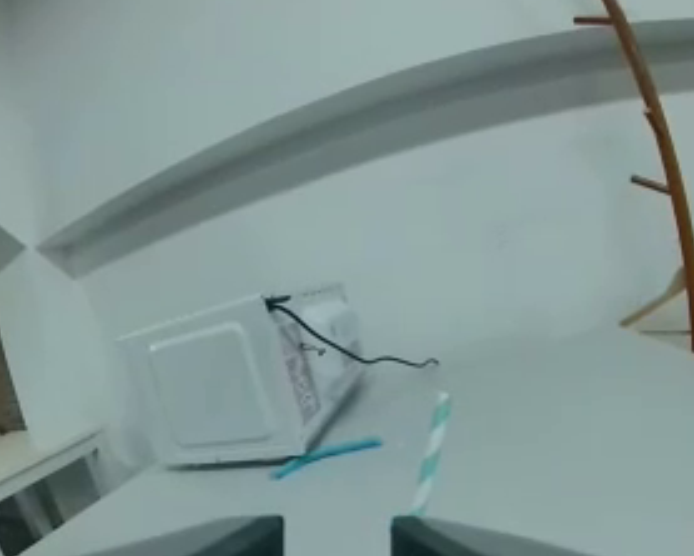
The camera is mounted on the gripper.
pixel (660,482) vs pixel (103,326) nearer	Pixel (660,482)
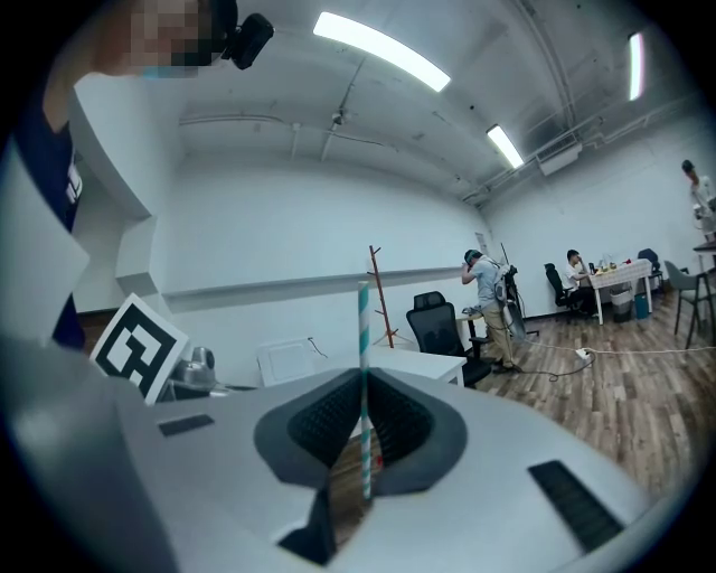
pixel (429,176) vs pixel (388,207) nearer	Pixel (388,207)
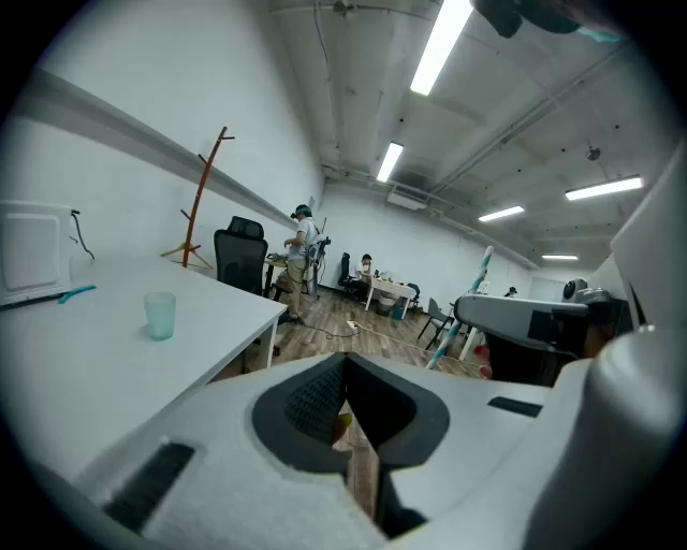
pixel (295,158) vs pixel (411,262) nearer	Pixel (295,158)
